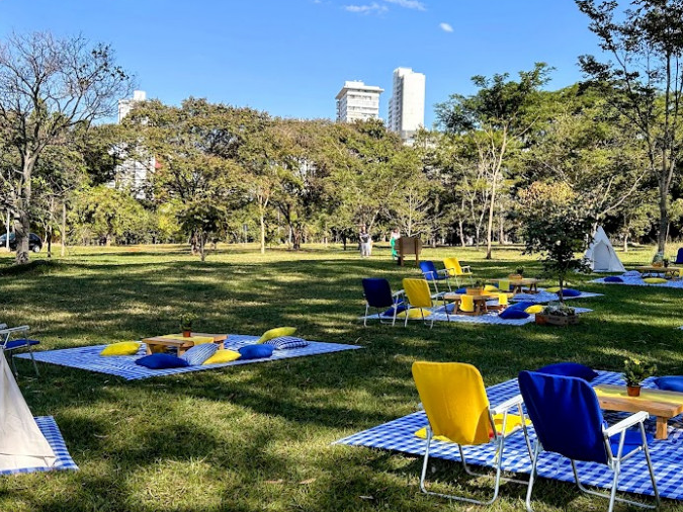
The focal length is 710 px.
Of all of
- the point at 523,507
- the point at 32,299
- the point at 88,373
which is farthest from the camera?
the point at 32,299

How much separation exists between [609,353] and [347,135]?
135 feet

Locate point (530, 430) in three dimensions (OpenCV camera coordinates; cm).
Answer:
(159, 147, 579)

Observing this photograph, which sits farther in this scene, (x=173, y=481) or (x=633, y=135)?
(x=633, y=135)

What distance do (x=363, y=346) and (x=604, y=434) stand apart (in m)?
6.26

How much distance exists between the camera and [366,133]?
5244 centimetres

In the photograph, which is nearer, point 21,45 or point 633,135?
point 21,45

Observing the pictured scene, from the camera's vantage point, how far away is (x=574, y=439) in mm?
4038

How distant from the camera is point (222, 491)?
489 centimetres

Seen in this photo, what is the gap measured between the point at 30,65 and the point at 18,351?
17.7 meters

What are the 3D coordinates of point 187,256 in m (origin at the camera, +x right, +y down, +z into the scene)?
(-7.39, 0.01, 35.88)

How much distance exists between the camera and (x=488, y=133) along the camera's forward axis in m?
35.7

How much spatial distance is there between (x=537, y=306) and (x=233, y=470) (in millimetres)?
8834

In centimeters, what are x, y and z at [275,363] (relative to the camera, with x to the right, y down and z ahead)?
(-79, 134, 901)

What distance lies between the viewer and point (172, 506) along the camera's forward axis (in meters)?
4.67

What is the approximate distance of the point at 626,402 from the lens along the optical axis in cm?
521

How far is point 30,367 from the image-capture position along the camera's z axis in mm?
9176

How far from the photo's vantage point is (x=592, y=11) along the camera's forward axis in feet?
80.9

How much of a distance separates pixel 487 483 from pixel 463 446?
2.00ft

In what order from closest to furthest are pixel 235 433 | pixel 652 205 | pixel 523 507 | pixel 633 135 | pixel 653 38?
pixel 523 507, pixel 235 433, pixel 653 38, pixel 633 135, pixel 652 205

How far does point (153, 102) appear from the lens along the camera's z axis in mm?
41577

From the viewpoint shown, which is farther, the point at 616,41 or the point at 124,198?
the point at 124,198

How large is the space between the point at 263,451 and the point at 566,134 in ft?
110
